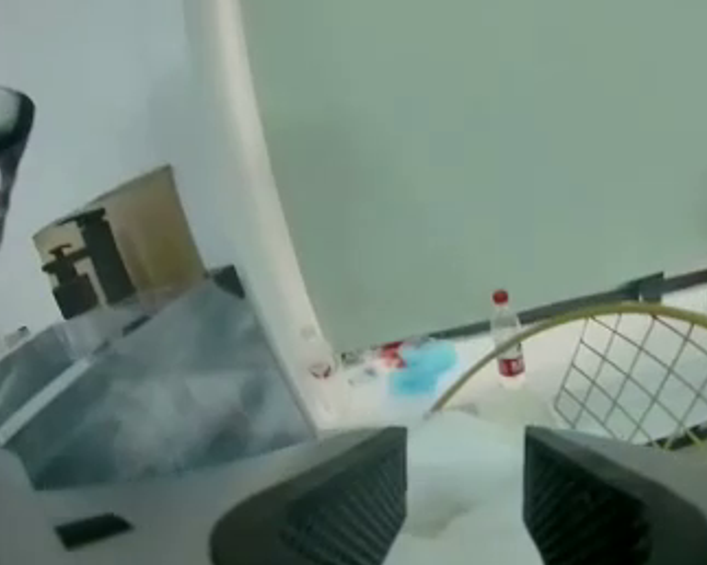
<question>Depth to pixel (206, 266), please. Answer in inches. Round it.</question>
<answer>26 in</answer>
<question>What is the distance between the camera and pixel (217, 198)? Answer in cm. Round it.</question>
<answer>60 cm</answer>
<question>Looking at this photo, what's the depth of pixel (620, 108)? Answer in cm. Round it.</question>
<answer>52 cm</answer>
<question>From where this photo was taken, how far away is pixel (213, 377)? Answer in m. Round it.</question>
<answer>0.52 m</answer>
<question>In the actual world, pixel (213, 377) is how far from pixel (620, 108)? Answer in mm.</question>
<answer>974 mm</answer>
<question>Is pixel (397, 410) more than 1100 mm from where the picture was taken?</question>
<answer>Nope</answer>
